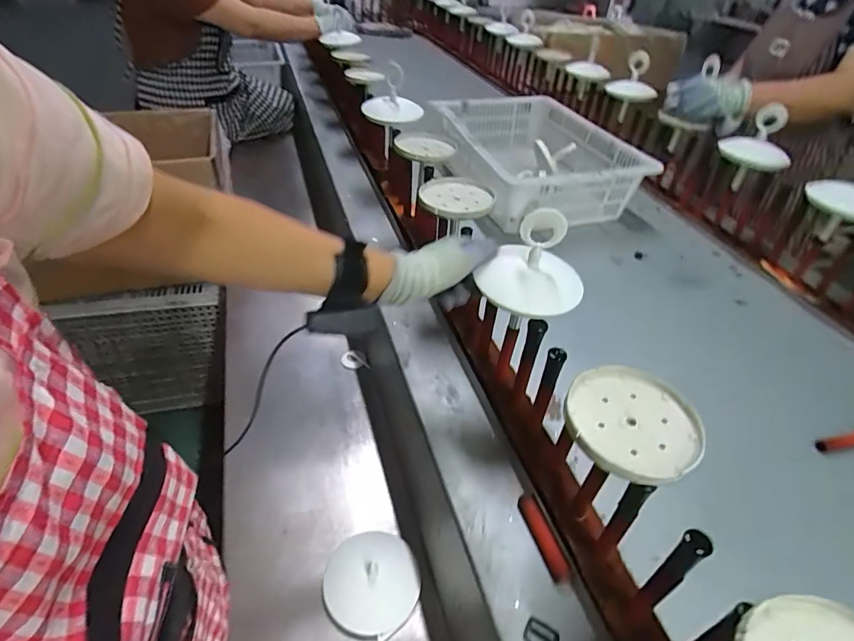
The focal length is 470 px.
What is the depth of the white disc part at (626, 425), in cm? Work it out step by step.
Edges: (565, 425), (703, 425)
Actual size ~ 11.8 cm
Size in pixels = 703 - 565 = 138 px
Distance = focal length * actual size / size in pixels = 470 * 11.8 / 138 = 40.2 cm
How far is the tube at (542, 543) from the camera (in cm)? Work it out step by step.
Edges: (523, 495), (565, 582)
Actual size ~ 10.2 cm
Size in pixels = sqrt((565 - 523)**2 + (582 - 495)**2) = 97 px
Distance = focal length * actual size / size in pixels = 470 * 10.2 / 97 = 49.4 cm
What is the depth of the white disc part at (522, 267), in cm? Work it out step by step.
Edges: (565, 218), (489, 302)
Actual size ~ 12.2 cm
Size in pixels = sqrt((565 - 489)**2 + (302 - 218)**2) = 113 px
Distance = focal length * actual size / size in pixels = 470 * 12.2 / 113 = 50.7 cm
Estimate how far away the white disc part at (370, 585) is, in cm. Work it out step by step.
Edges: (376, 531), (376, 640)
Actual size ~ 14.4 cm
Size in pixels = 640 - 531 = 109 px
Distance = focal length * actual size / size in pixels = 470 * 14.4 / 109 = 62.1 cm
